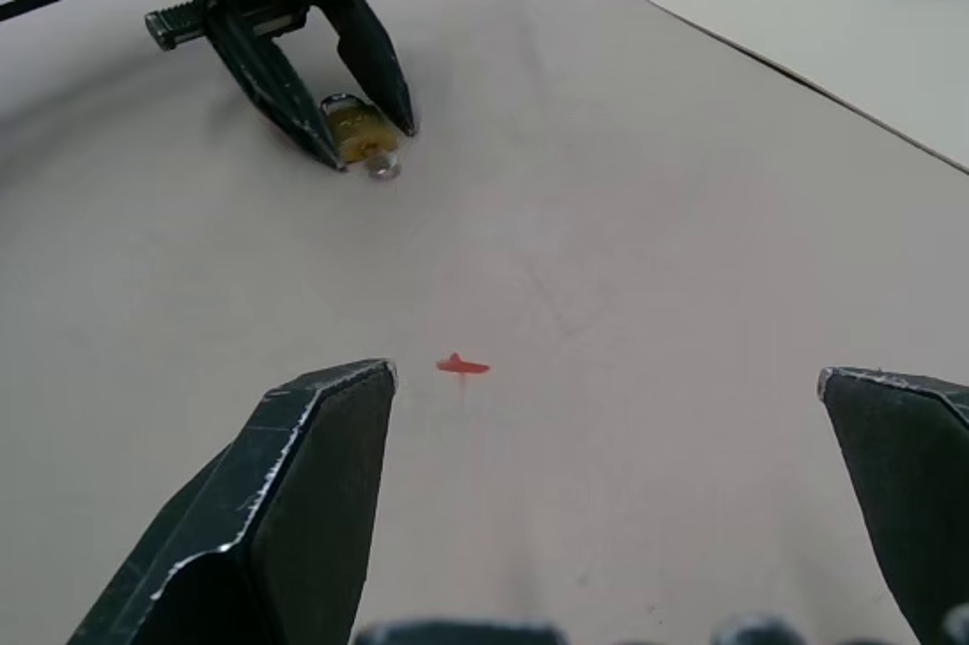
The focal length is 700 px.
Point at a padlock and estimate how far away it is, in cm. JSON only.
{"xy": [356, 126], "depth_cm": 28.2}
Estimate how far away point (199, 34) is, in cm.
28.0
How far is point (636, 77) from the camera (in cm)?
31.1
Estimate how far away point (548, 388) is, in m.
0.207
